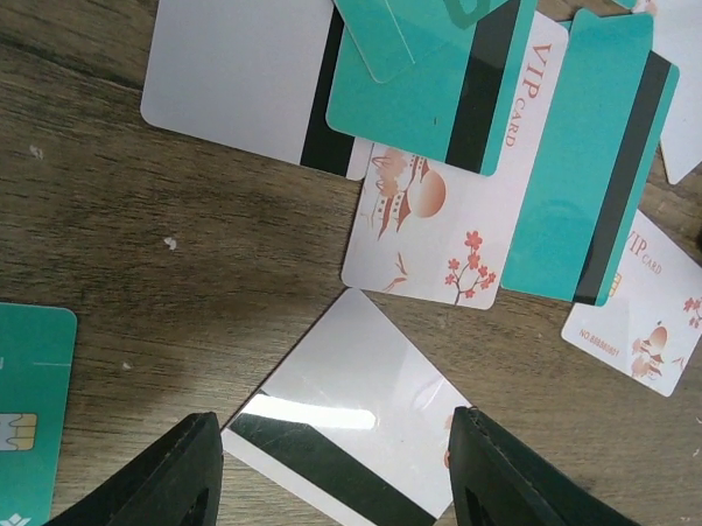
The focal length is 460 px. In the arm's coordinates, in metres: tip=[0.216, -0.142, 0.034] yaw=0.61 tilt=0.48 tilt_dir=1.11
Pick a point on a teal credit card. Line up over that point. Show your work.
Teal credit card: at (615, 86)
Spot straight below the gripper: (291, 384)
Gap right in the picture ≈ 0.111 m
Gap up in the picture ≈ 0.081 m
Picture right, in the arm's axes = (cos(yaw), sin(yaw)) = (cos(0.61), sin(0.61)) = (0.820, 0.573)
Picture up, in the arm's axes = (-sin(yaw), cos(yaw)) = (-0.573, 0.820)
Move = gap right × picture right + gap up × picture up = 0.111 × (0.820, 0.573) + 0.081 × (-0.573, 0.820) = (0.045, 0.130) m
Goal = tip + move = (0.216, -0.142) + (0.045, 0.130) = (0.261, -0.012) m
Distance to move = √(0.045² + 0.130²) = 0.138 m
Lined up to begin with (within 0.02 m)? 0.138 ≥ 0.02, so no
